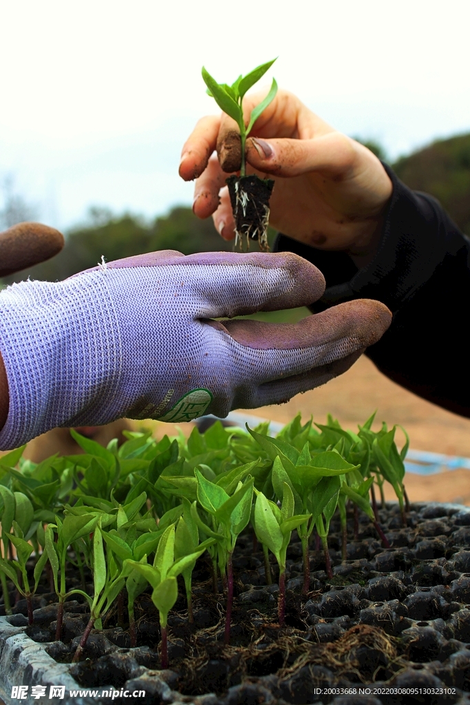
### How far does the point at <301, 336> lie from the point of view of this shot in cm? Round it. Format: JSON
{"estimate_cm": 48}

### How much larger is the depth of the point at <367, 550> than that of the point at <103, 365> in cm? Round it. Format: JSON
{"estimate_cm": 7}

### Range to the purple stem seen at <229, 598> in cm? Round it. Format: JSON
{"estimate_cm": 40}

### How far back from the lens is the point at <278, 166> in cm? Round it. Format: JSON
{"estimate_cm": 53}

